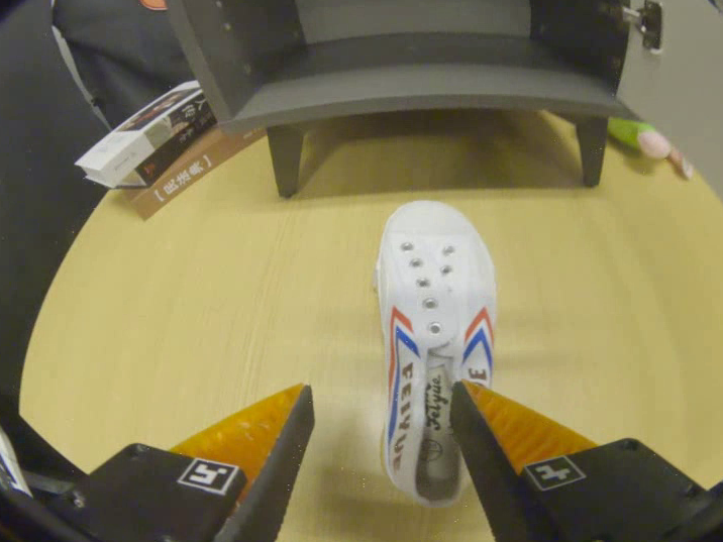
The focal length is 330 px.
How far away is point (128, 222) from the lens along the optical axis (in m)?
0.36

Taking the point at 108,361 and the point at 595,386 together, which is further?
the point at 108,361

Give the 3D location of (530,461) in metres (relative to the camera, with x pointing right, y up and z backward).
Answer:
(0.051, -0.067, -0.075)

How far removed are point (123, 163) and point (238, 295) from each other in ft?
0.81

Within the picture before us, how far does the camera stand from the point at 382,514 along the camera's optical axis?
0.489 feet

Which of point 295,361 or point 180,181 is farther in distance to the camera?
point 180,181

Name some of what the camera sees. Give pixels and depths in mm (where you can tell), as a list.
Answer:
- light wooden table (193, 298): 265 mm
- cabinet door (718, 76)
- white shoe (433, 318)
- hinge (647, 24)
- grey shoe cabinet (415, 25): 299 mm

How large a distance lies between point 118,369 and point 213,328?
12.1cm

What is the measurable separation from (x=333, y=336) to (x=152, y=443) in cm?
18.8

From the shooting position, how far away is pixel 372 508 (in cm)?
15.3

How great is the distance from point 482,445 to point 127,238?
429 mm

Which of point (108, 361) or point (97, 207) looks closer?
point (108, 361)

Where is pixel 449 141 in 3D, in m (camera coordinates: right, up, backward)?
(0.096, 0.164, -0.330)

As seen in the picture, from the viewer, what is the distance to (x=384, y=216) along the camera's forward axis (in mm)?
281

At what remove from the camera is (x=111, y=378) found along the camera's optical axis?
0.23m

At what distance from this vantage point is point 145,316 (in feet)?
0.86

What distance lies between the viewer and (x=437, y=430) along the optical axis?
0.462ft

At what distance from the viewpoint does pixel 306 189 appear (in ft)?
1.05
